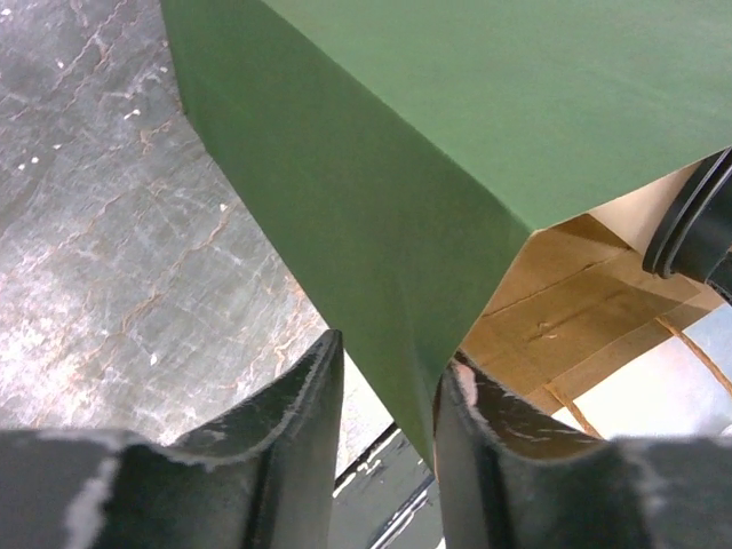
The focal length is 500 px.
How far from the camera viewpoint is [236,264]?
336 millimetres

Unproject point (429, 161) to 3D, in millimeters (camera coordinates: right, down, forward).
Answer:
(12, -21, 91)

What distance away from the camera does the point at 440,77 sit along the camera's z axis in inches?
4.11

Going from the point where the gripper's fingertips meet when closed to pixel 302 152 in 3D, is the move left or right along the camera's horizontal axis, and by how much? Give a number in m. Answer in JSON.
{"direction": "left", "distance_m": 0.024}

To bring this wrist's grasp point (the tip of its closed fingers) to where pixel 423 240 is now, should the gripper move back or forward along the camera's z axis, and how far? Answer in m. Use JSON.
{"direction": "back", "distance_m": 0.048}

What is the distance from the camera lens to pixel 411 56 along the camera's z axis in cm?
11.0

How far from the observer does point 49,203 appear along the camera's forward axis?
287 mm

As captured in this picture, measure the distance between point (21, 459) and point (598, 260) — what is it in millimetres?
257

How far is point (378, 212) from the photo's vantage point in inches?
4.48

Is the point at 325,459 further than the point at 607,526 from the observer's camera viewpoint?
Yes

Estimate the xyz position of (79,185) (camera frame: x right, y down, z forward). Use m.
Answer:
(-0.166, -0.051, 0.293)

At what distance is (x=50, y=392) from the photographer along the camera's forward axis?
11.60 inches

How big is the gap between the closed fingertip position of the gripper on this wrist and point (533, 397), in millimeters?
76

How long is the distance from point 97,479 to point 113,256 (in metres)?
0.30

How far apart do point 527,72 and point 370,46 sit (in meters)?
0.04

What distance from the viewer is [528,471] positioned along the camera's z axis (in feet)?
0.13

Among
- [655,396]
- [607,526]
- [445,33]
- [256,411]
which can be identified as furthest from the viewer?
[655,396]

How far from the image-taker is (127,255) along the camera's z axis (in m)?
0.31

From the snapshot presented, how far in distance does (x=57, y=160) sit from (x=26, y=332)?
9.9 cm

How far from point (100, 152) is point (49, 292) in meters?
0.09

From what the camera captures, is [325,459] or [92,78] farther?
[92,78]

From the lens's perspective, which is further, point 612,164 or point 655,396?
point 655,396

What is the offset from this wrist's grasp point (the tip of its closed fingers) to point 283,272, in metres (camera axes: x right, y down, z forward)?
(-0.064, -0.020, 0.202)

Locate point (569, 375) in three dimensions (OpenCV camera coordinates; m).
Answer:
(0.083, 0.041, 0.196)

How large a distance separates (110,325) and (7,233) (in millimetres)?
73

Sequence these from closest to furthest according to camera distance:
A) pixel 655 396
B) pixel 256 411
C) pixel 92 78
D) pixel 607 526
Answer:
pixel 607 526 → pixel 256 411 → pixel 92 78 → pixel 655 396

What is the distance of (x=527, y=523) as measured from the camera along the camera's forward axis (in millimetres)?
48
